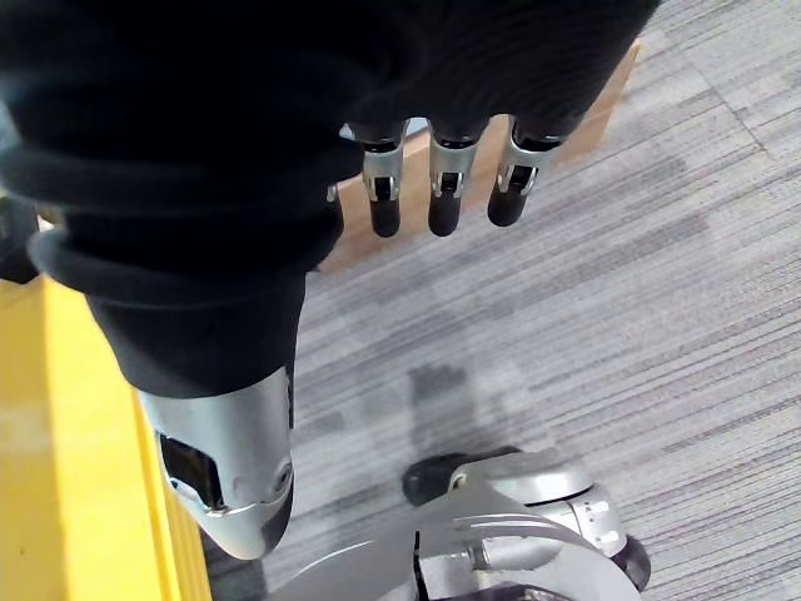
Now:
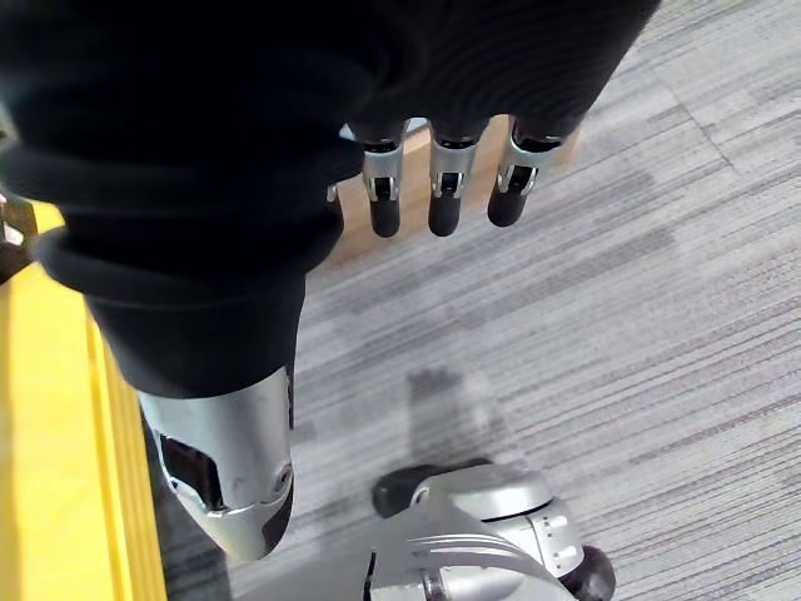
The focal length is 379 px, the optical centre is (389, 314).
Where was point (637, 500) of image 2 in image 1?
[671, 488]
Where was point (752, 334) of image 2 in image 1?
[788, 321]
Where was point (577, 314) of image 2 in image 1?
[608, 303]
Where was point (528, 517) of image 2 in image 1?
[569, 502]
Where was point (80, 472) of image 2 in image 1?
[120, 460]
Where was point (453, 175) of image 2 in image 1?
on the gripper
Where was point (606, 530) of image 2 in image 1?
[639, 517]
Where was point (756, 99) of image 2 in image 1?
[789, 82]
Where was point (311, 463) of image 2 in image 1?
[340, 453]
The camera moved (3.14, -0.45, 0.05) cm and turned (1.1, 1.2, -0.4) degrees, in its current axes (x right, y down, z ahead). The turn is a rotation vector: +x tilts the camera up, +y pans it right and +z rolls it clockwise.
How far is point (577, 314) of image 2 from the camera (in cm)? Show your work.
Match in image 1: (608, 303)
Lens distortion: small
Corrected for the turn = (608, 303) rotated by (-1.1, -1.2, 0.4) degrees = (598, 312)
Parallax in x = 598 - 577 = 21 px
Pixels from centre = 598 - 389 = 209 px
Depth = (focal length * move right - pixels from centre * move ahead) / parallax = (379 * 3.14 - 209 * 0.05) / 21 = (1190.06 - 10.45) / 21 = 1179.61 / 21 = 56.2 cm
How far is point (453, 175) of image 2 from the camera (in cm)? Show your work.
Match in image 1: it moves with the camera, so can't triangulate
Depth ~ 16.8 cm
